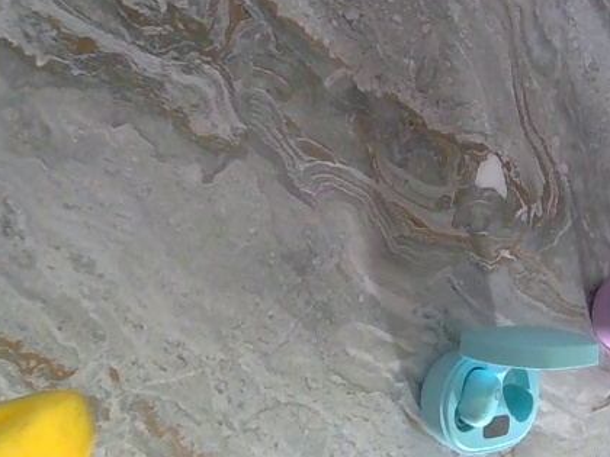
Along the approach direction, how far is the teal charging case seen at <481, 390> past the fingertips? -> 0.097 metres
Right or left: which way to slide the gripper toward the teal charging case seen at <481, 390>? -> right
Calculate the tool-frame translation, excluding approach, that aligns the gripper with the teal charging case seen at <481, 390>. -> 0.042 metres to the right / 0.086 metres down
